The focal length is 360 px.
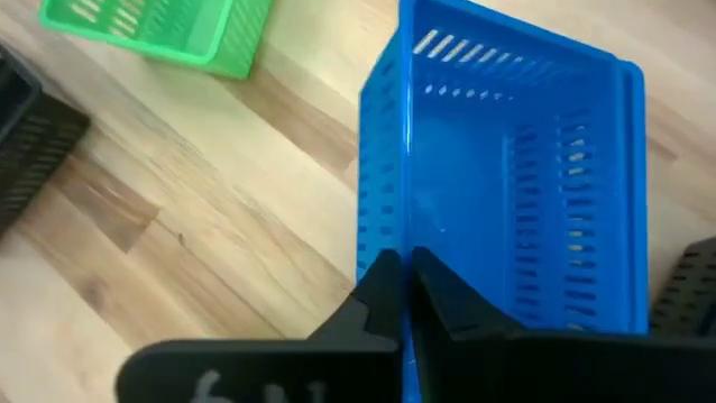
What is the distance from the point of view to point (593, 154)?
0.16 m

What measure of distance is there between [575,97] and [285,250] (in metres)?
0.18

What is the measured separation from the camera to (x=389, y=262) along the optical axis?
0.309 ft

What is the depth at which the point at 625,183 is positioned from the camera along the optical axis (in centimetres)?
14.6

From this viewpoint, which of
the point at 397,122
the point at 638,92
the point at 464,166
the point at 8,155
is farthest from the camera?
the point at 8,155

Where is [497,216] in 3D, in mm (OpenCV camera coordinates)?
(73, 8, 189)

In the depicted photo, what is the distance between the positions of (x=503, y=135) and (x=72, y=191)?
30.0 cm

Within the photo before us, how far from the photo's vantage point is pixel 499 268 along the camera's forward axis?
18.8 cm

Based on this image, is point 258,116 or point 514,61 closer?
point 514,61

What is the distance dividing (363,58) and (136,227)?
196mm

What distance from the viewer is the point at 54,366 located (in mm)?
256

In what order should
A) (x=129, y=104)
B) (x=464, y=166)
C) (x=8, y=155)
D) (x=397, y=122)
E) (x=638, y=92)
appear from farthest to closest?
(x=129, y=104)
(x=8, y=155)
(x=464, y=166)
(x=638, y=92)
(x=397, y=122)

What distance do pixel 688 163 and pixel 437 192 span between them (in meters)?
0.15

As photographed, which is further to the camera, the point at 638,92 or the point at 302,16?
the point at 302,16

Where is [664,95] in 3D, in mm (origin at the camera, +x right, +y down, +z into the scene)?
(176, -60, 205)

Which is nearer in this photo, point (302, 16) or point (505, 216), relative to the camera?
point (505, 216)

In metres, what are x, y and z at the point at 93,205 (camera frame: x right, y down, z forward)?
(-0.193, 0.003, 0.264)

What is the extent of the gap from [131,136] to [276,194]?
12.2 centimetres

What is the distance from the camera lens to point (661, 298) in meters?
0.19

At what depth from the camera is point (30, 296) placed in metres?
0.27

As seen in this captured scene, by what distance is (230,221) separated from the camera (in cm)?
24.4

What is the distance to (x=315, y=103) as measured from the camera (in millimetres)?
242

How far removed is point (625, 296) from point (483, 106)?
0.11m
